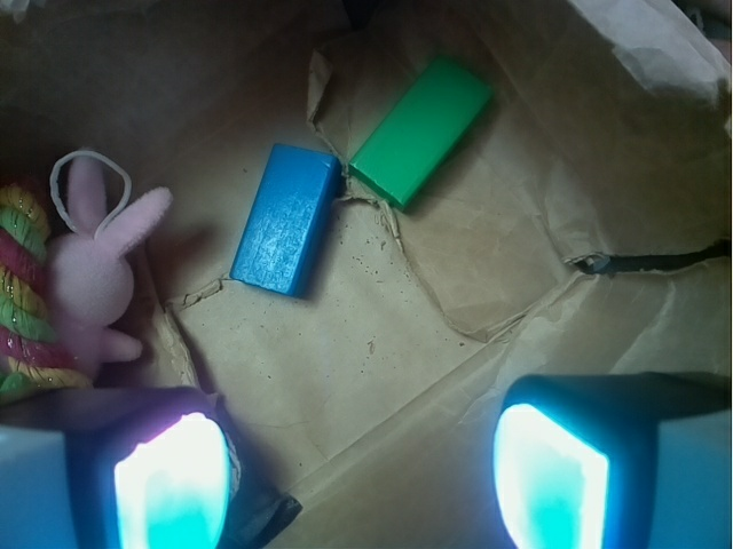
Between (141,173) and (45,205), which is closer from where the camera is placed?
(45,205)

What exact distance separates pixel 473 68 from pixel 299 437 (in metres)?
0.175

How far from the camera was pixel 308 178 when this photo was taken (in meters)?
0.162

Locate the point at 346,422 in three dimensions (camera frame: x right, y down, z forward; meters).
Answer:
(-0.001, 0.060, 0.159)

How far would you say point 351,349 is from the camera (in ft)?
0.543

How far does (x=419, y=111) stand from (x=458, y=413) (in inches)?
5.03

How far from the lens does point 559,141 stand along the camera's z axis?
0.148m

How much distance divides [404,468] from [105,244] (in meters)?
0.148

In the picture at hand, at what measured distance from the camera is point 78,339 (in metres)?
0.139

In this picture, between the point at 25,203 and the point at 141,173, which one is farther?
the point at 141,173

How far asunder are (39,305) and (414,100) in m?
0.165

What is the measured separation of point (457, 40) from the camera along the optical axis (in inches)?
6.24

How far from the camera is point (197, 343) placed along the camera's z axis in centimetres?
17.2

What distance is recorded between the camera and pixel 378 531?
0.146 m

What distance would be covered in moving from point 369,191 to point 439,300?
59 millimetres

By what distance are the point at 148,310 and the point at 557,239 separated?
18.6 centimetres

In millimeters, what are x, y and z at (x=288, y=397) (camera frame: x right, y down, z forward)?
(-26, 51, 163)

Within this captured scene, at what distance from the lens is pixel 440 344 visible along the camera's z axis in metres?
0.161

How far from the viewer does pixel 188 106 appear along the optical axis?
17.9 centimetres

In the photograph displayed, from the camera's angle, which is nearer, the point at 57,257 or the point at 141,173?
the point at 57,257

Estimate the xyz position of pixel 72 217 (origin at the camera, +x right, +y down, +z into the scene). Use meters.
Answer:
(-0.105, -0.024, 0.138)
